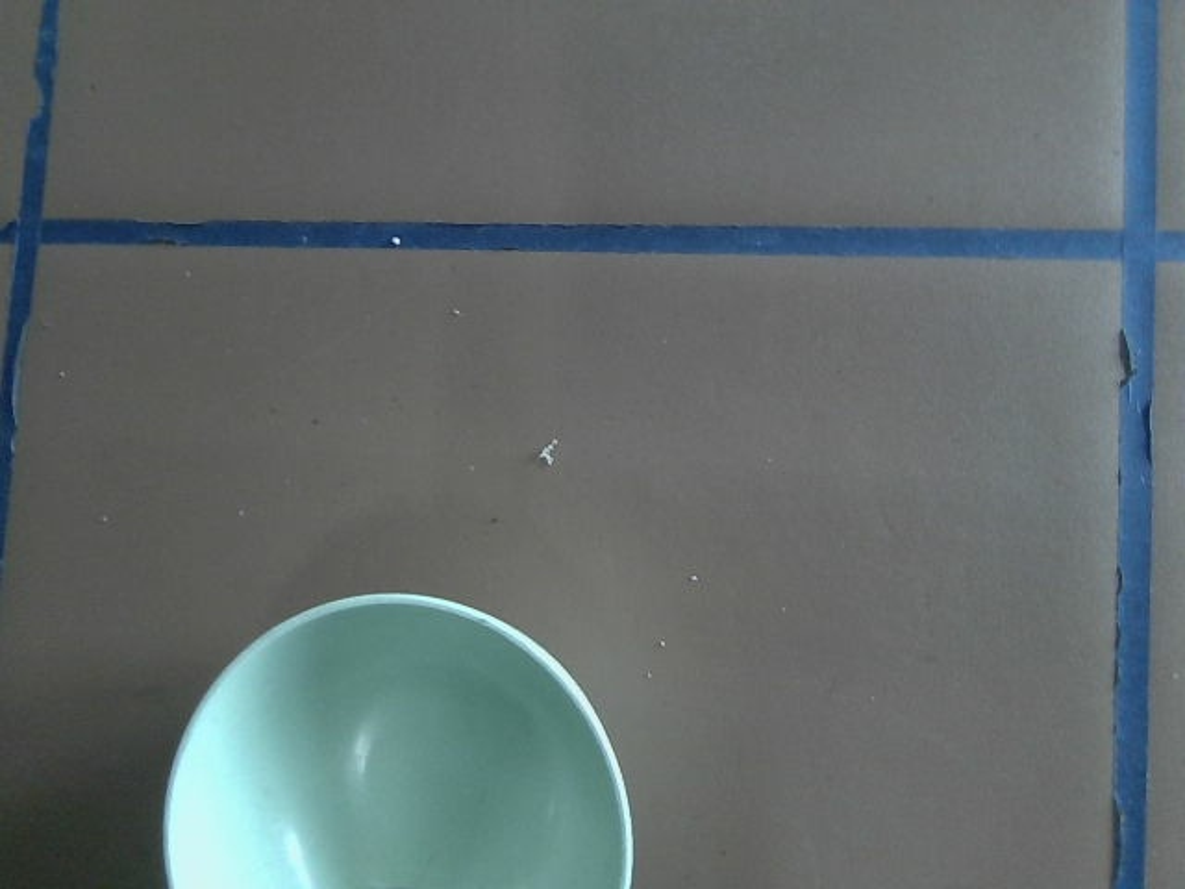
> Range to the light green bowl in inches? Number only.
11.4
